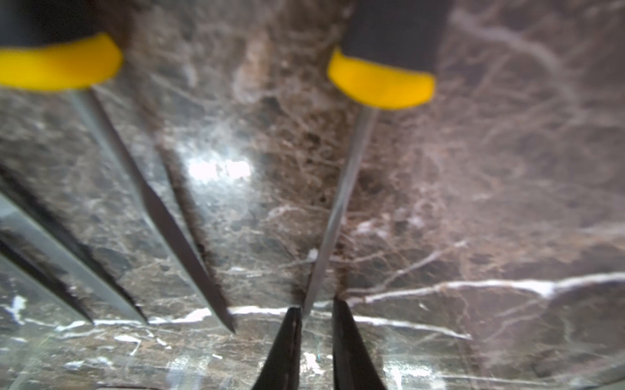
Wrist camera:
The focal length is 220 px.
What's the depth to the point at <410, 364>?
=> The camera is 141 millimeters from the point at <410, 364>.
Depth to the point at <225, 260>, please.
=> 81 millimeters, roughly.
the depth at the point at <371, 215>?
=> The depth is 66 millimeters.
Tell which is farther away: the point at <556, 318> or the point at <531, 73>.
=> The point at <556, 318> is the farther one.
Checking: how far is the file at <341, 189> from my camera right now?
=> 60 millimeters.
